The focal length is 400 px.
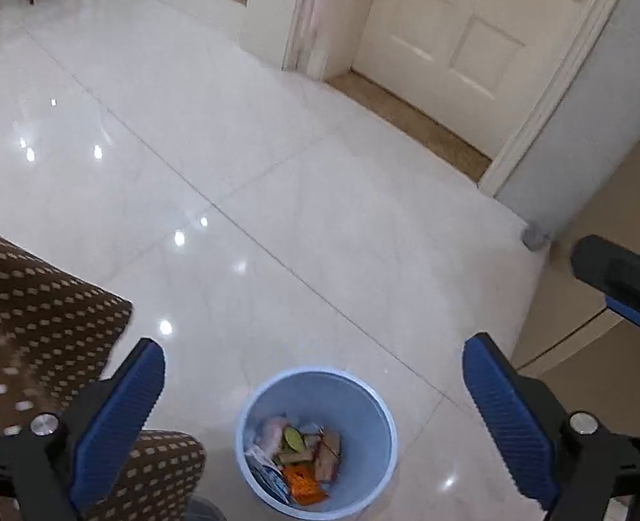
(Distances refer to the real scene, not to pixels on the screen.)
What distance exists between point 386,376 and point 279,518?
1.339 feet

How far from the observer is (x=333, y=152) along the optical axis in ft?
4.334

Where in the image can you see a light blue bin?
(376, 407)

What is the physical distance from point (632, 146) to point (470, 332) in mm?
843

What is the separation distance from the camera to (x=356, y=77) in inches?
66.58

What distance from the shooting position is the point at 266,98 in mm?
1417

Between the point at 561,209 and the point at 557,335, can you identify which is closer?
the point at 557,335

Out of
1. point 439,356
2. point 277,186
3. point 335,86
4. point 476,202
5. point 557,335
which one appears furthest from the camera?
point 335,86

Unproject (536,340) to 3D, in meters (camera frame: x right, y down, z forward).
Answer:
(0.572, 0.220, 0.932)

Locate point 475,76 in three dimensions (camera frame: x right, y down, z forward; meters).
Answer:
(0.629, -0.722, 1.385)

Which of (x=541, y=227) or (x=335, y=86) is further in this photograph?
(x=335, y=86)

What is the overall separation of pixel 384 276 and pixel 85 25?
6.259 ft

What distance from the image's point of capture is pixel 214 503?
0.651 meters

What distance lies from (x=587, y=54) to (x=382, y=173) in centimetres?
82.4

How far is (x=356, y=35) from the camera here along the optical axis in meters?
1.535

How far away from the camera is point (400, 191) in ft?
4.213

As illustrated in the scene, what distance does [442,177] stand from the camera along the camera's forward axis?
1396 mm

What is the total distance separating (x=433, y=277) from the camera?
1.113 meters
